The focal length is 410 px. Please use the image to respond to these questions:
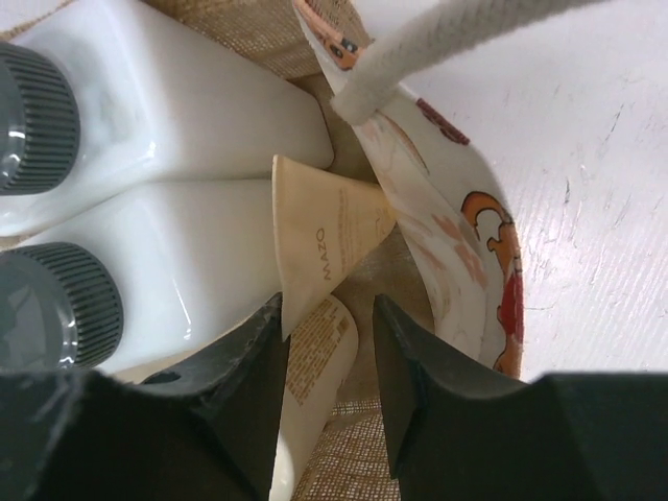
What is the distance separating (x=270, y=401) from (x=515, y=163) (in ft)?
0.62

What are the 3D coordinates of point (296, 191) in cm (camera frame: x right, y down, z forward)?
(-1.2, -2.0, 13.0)

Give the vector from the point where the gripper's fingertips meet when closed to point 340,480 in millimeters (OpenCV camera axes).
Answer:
(4, 84, 32)

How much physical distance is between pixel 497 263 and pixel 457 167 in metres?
0.03

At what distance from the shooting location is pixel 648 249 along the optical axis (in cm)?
21.6

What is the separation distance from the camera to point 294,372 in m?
0.17

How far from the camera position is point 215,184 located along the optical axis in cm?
11.9

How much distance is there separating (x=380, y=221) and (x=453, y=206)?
0.07 meters

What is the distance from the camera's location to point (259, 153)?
13.8cm

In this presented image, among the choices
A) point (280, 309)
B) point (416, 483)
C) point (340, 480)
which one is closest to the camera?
point (416, 483)

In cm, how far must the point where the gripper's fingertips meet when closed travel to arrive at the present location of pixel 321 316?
7.8

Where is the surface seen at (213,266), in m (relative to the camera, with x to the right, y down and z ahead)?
(-0.032, 0.003, 0.107)

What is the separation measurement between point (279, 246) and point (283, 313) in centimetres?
2.0

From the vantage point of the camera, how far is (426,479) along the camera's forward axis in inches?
2.87

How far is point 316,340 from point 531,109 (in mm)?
168

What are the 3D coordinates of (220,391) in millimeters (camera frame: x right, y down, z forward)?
(-18, 22, 65)

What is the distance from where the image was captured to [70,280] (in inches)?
3.72

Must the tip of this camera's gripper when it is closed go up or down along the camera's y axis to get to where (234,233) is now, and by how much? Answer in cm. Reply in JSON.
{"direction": "up", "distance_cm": 2.4}

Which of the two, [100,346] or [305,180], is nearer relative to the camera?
[100,346]

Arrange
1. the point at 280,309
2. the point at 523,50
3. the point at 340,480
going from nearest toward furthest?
the point at 280,309 < the point at 340,480 < the point at 523,50

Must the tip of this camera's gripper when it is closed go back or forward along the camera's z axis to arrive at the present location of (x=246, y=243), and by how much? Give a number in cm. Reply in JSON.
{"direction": "back", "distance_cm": 2.6}

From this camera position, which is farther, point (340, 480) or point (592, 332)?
point (592, 332)

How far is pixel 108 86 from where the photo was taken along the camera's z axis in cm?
9.5

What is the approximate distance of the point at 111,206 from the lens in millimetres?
106

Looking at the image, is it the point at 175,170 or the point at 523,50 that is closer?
the point at 175,170

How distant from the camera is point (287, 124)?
174 millimetres

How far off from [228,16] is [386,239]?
0.15 metres
